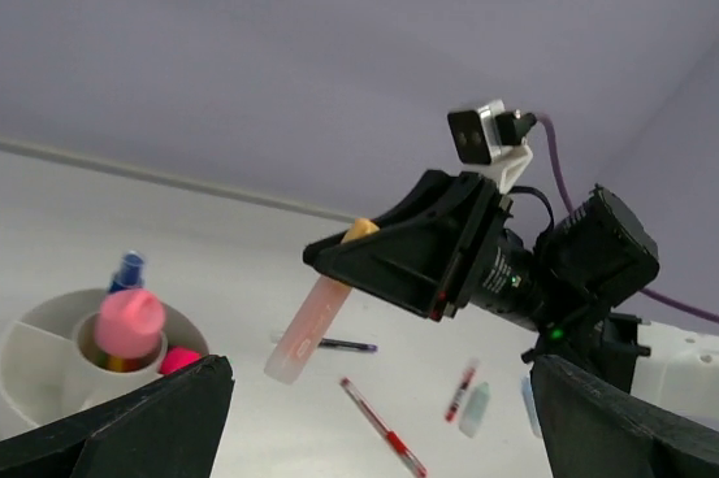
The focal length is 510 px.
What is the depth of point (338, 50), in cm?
67.2
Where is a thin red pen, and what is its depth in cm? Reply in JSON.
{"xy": [392, 438], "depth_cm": 58.7}
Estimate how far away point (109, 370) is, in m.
0.358
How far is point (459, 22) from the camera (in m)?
0.698
